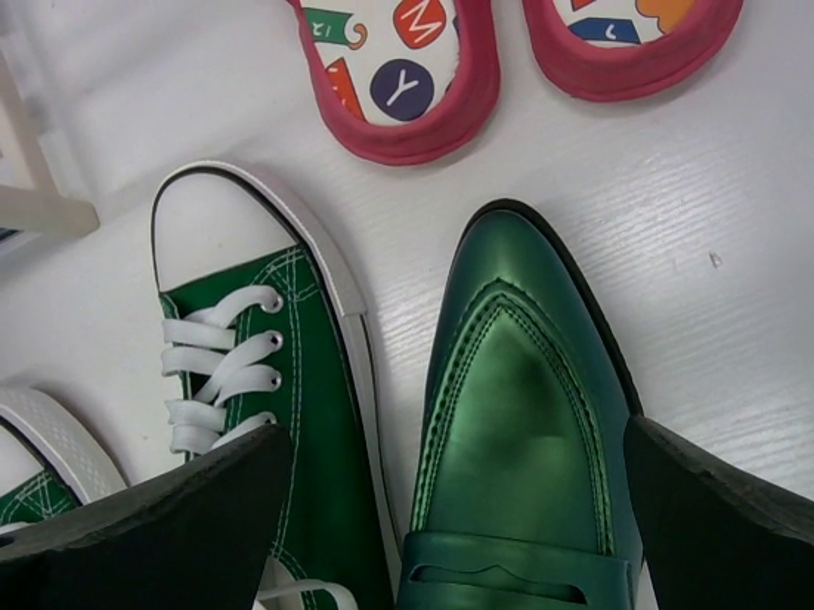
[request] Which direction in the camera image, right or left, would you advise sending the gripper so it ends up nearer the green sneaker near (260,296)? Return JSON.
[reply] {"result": "left"}
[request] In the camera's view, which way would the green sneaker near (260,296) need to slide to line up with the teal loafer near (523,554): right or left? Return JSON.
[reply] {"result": "right"}
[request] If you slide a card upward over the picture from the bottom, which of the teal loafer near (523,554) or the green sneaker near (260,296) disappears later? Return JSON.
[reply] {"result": "the green sneaker"}
